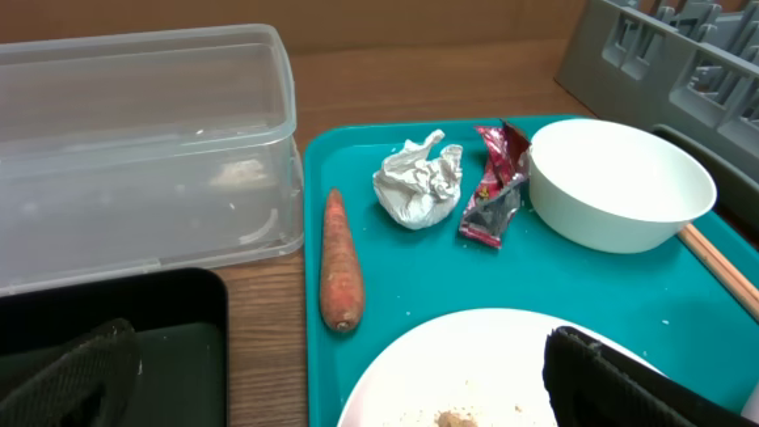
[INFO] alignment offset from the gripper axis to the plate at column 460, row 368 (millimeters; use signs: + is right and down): [65, 115]
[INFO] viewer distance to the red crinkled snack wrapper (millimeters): 294
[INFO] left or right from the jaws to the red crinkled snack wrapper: right
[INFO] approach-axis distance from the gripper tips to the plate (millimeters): 95
